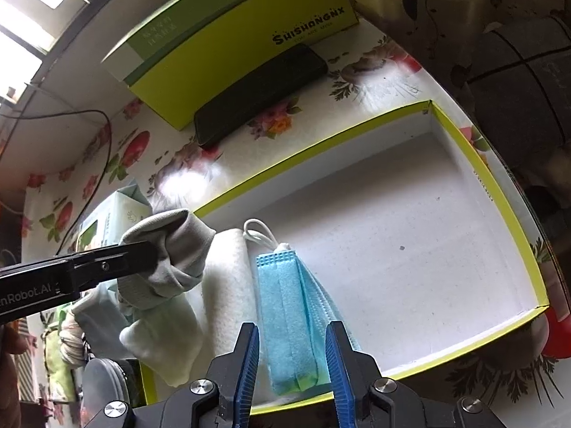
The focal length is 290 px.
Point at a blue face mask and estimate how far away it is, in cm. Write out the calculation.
Pixel: (296, 310)
Endpoints: (258, 308), (329, 297)
Apparent span = sqrt((329 - 258)^2 + (308 - 297)^2) = 72 px
Actual span: about 4.3 cm
Distance from the camera = focal length * actual span / apparent span = 290 * 4.3 / 72 = 17.3 cm
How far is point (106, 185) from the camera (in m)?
0.395
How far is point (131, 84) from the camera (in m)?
0.252
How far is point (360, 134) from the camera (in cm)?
18.6
